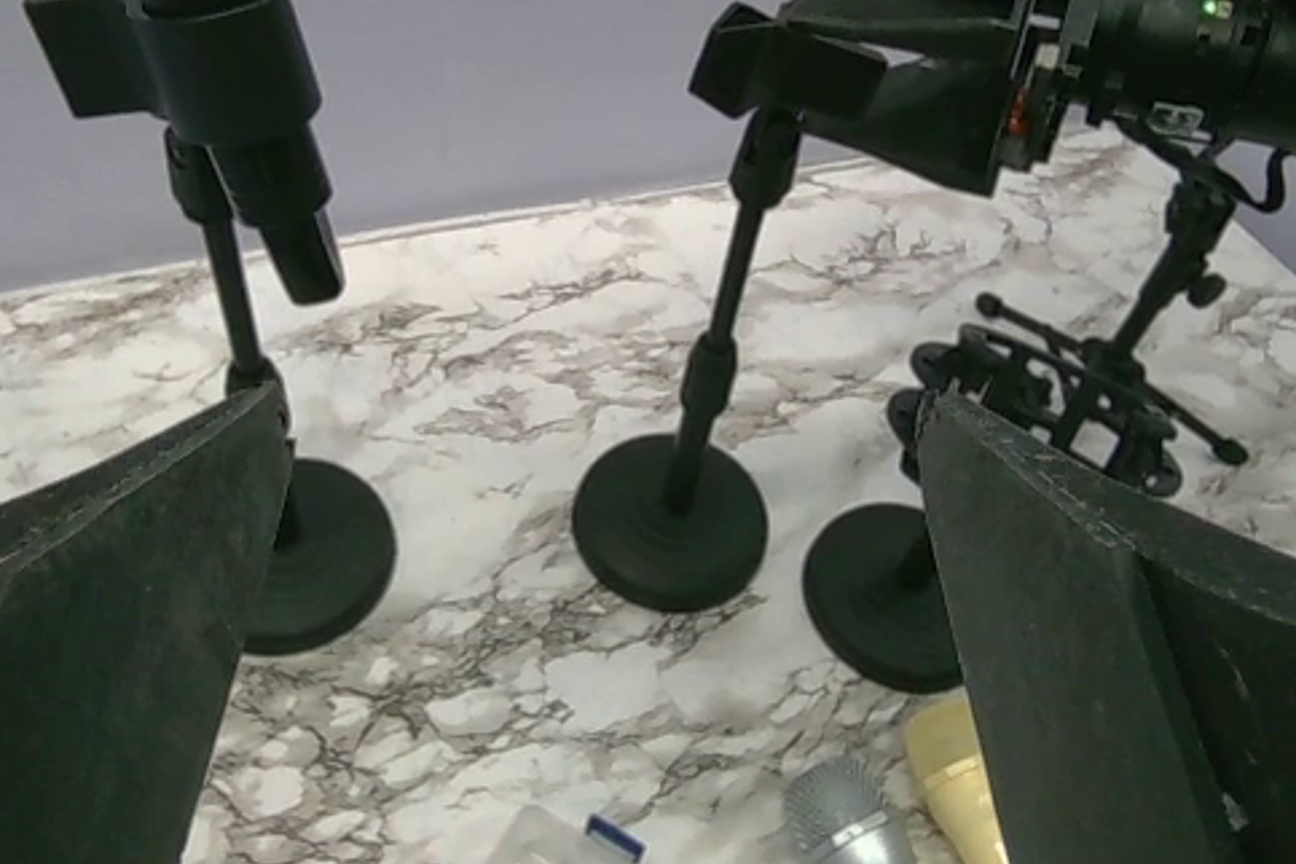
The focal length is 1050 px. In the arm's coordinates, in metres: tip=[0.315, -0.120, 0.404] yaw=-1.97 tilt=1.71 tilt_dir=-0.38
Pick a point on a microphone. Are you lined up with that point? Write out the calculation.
Microphone: at (849, 841)
Going straight down, the gripper lands: below the picture
Gap right in the picture ≈ 0.139 m
Gap up in the picture ≈ 0.075 m
Picture right, in the arm's axes = (cos(yaw), sin(yaw)) = (cos(-1.97), sin(-1.97)) = (-0.389, -0.921)
Picture up, in the arm's axes = (-sin(yaw), cos(yaw)) = (0.921, -0.389)
Move = gap right × picture right + gap up × picture up = 0.139 × (-0.389, -0.921) + 0.075 × (0.921, -0.389) = (0.015, -0.157) m
Goal = tip + move = (0.315, -0.120) + (0.015, -0.157) = (0.330, -0.277) m
Distance to move = √(0.015² + (-0.157)²) = 0.158 m
Lined up (within 0.02 m)? 0.158 ≥ 0.02, so no
